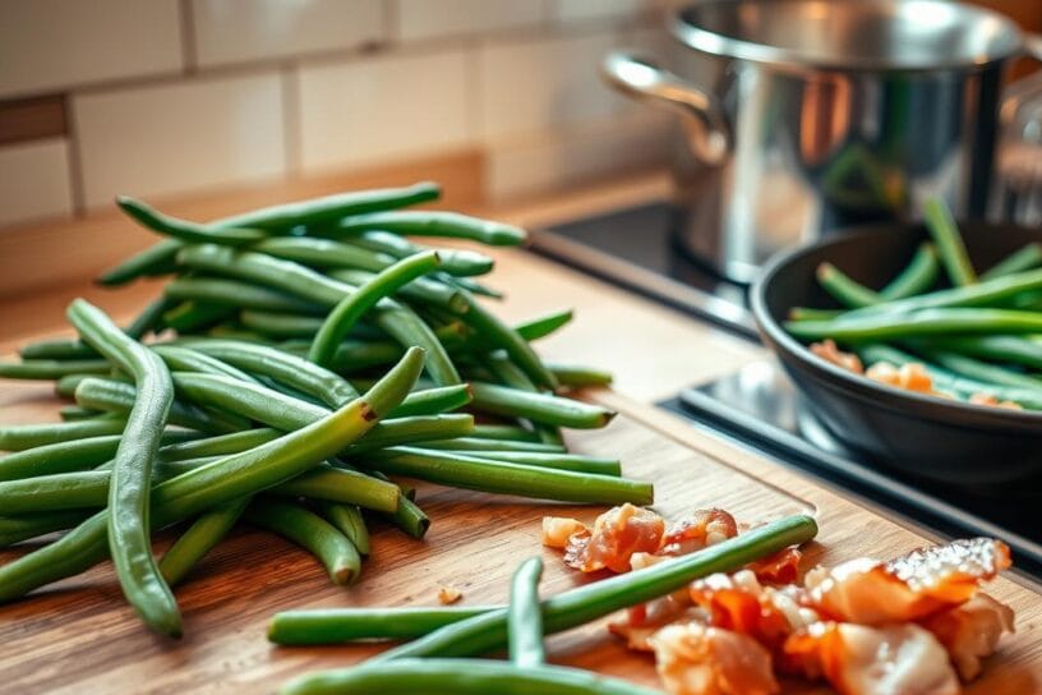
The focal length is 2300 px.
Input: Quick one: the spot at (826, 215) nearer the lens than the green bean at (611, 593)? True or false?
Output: False.
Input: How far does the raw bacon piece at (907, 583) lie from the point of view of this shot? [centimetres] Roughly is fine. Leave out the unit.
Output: 56
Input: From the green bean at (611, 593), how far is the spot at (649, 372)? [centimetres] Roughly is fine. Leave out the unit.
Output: 20
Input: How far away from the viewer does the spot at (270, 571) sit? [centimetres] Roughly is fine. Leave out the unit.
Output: 59
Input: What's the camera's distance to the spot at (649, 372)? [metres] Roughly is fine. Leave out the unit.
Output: 0.75
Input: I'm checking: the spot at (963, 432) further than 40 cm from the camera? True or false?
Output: True.
